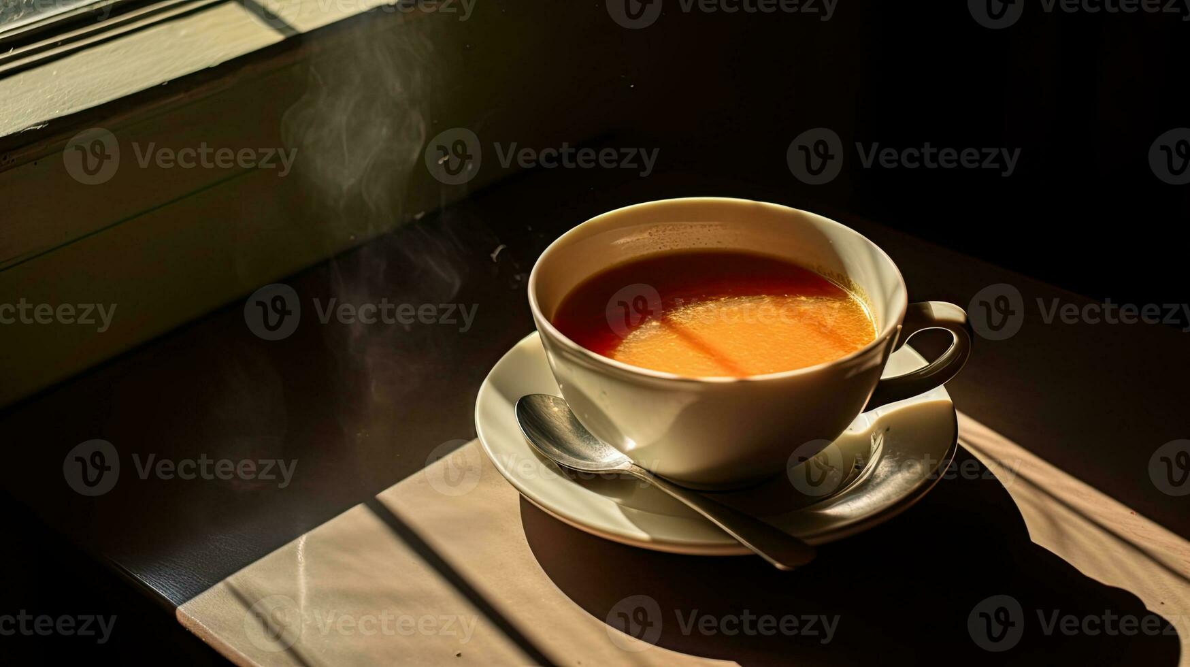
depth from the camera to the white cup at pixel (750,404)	420 millimetres
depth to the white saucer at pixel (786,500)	450 millimetres
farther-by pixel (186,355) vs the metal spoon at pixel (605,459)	130 millimetres
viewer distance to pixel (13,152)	545 millimetres
